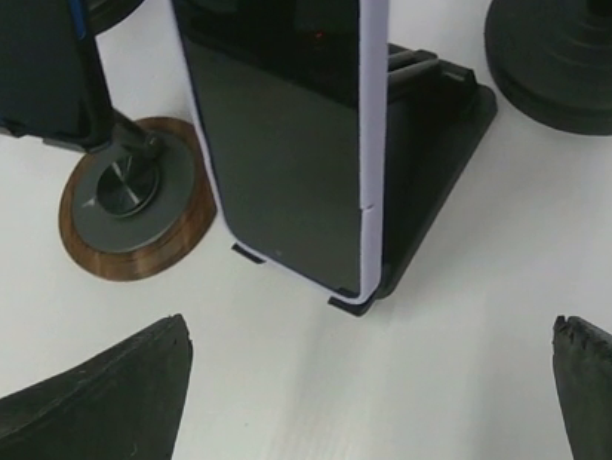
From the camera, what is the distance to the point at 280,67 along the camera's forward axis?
0.196 m

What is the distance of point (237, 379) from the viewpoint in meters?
0.287

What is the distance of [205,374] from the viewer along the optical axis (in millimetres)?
293

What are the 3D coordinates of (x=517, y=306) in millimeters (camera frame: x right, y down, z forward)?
(88, 32, 257)

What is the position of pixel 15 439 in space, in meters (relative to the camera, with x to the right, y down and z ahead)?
(-0.036, 0.026, 0.083)

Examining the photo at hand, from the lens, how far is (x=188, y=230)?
12.73 inches

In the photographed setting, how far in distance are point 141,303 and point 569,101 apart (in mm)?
222

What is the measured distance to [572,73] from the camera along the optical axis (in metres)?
0.279

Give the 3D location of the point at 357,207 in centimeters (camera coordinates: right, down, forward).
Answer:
(1.8, -0.8, 21.7)

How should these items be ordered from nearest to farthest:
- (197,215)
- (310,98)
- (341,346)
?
1. (310,98)
2. (341,346)
3. (197,215)

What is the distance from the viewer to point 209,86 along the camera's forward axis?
222 mm

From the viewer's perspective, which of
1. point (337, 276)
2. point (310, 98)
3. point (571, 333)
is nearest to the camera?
point (571, 333)

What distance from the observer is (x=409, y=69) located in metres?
0.297

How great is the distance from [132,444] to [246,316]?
0.182 meters

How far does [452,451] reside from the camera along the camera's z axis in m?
0.243

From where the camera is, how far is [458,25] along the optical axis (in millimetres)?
327

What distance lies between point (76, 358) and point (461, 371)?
0.611 feet

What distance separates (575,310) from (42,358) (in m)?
0.253

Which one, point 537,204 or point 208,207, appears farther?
point 208,207

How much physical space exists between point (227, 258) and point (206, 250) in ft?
0.043

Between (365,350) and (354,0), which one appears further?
(365,350)

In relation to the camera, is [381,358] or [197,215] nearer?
[381,358]

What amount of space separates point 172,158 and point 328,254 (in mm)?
131
